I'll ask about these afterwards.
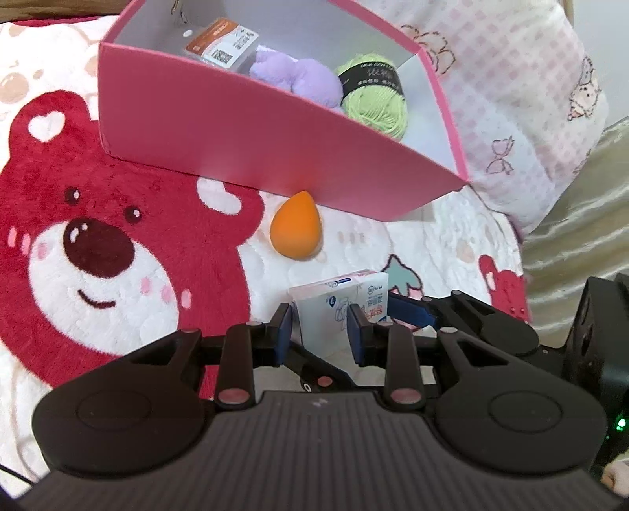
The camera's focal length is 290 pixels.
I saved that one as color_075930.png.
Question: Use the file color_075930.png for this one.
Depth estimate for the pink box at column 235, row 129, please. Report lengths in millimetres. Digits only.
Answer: 164

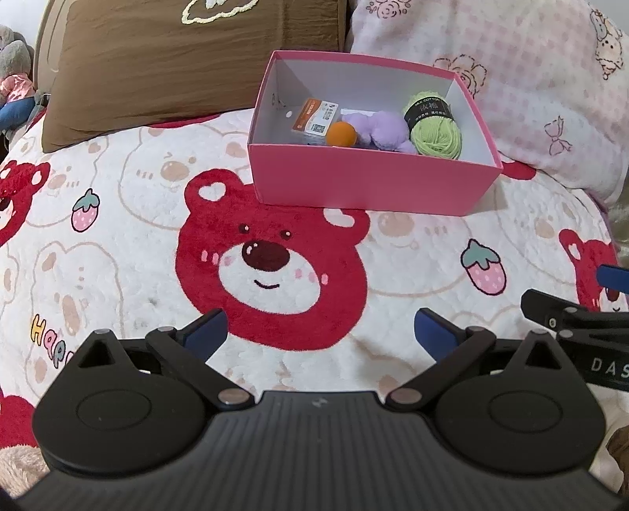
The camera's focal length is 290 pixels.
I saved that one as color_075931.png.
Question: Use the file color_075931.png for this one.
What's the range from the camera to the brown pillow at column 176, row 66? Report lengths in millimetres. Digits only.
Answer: 368

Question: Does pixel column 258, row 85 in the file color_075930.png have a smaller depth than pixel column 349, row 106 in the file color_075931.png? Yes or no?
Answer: Yes.

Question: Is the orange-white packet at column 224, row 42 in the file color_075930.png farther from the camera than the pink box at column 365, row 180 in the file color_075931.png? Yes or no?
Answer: No.

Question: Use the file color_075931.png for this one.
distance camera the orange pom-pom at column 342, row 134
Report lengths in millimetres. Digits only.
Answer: 359

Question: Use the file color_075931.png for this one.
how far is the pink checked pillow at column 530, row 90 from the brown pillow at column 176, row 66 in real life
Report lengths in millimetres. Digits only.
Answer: 587

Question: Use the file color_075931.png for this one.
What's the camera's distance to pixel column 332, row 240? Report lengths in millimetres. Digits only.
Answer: 346

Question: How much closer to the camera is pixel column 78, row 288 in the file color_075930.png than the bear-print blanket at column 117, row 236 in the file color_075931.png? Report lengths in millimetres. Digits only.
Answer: 192

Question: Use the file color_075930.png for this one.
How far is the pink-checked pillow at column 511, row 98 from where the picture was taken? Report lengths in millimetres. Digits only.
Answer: 338

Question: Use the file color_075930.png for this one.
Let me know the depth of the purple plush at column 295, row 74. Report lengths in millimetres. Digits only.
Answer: 258

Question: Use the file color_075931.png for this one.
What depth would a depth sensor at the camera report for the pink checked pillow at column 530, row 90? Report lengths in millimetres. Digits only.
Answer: 349

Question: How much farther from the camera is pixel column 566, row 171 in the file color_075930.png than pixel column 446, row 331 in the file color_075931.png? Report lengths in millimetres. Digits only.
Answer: 304

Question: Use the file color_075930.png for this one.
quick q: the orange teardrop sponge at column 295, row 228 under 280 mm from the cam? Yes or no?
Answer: Yes.

